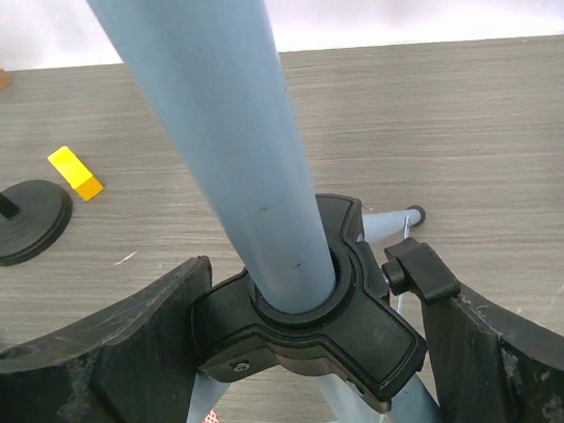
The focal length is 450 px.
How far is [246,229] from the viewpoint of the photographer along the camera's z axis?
10.1cm

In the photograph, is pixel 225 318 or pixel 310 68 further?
pixel 310 68

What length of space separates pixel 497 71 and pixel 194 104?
0.54 meters

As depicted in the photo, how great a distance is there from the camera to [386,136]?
0.50 metres

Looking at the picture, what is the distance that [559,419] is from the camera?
0.195ft

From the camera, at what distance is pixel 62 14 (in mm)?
665

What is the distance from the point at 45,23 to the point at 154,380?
72.6 cm

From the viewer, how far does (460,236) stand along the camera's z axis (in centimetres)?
40.5

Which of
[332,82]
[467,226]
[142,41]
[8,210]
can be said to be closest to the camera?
[142,41]

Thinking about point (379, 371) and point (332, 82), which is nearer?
point (379, 371)

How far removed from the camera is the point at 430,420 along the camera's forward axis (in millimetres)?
122

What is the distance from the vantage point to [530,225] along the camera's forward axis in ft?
1.30

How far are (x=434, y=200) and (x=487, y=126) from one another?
117 millimetres

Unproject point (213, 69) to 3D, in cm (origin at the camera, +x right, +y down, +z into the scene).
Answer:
(-1.1, -2.3, 7.5)

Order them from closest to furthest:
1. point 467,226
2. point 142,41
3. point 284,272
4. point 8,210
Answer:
point 142,41 < point 284,272 < point 467,226 < point 8,210

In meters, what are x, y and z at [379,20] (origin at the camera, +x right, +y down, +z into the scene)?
(0.131, -0.254, 0.592)

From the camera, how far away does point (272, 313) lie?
0.409 ft

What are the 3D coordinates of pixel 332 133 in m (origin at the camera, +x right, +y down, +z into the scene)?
(0.060, -0.090, 0.517)

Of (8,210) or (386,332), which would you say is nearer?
(386,332)

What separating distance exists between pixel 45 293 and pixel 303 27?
0.45 metres

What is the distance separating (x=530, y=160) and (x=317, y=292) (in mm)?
407

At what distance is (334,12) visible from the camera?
595mm

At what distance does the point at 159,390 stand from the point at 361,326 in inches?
2.08
